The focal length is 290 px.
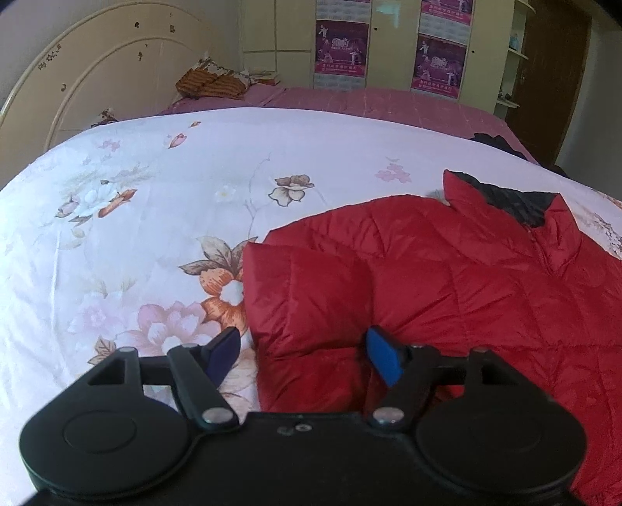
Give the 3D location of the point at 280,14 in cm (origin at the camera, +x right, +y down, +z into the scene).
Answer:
(-18.2, -181.8, 152.9)

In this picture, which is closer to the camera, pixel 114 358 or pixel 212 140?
pixel 114 358

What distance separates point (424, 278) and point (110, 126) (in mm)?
584

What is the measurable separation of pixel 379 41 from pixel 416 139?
1.903 metres

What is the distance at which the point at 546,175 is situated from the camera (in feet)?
1.126

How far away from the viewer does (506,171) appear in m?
0.327

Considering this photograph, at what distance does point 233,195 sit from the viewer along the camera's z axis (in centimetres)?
25.9

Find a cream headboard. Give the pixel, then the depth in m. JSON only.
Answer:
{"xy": [96, 78], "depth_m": 0.696}

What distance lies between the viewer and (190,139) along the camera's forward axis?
34.2 cm

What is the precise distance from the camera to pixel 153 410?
56 mm

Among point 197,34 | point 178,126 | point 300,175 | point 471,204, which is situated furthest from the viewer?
point 197,34

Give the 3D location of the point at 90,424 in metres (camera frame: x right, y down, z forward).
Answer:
(-0.050, 0.037, 0.045)

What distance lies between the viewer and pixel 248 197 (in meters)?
0.257

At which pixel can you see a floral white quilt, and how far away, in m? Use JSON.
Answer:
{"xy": [135, 218], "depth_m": 0.237}

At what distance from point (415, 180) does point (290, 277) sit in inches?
8.29

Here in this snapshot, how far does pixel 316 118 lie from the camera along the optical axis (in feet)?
1.261

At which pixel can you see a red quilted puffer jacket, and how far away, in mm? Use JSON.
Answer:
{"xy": [447, 280], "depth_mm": 156}

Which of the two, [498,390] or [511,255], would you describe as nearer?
[498,390]

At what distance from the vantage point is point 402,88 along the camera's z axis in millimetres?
1801

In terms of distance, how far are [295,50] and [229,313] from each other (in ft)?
7.406
